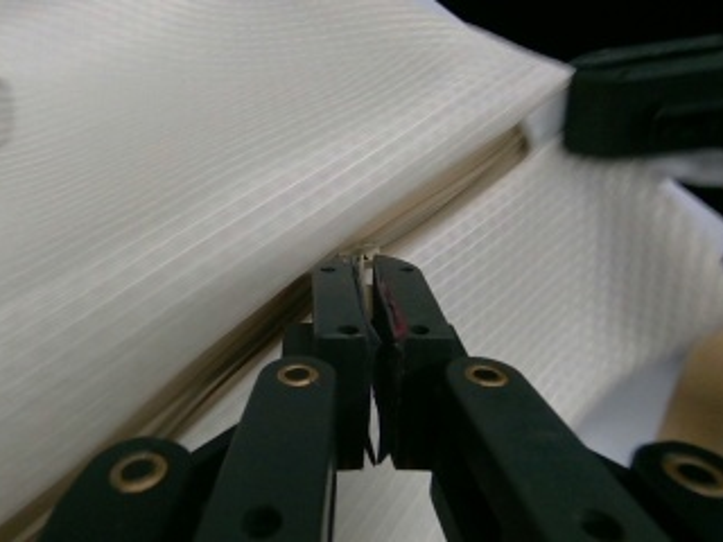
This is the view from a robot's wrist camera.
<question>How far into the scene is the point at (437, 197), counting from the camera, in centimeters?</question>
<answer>14.8</answer>
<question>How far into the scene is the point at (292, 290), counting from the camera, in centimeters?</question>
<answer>12.7</answer>
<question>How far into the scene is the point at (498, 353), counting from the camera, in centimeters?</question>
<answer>13.9</answer>
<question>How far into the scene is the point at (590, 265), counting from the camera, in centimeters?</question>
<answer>16.2</answer>
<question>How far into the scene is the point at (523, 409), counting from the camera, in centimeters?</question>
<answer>6.2</answer>
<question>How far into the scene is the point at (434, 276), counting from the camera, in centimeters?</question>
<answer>13.3</answer>
